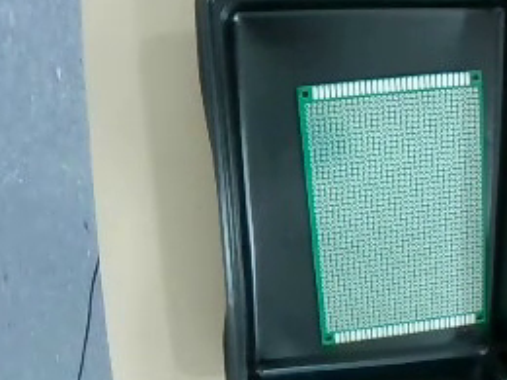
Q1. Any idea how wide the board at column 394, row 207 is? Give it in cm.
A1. 7.9 cm

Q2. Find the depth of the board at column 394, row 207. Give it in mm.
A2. 304 mm

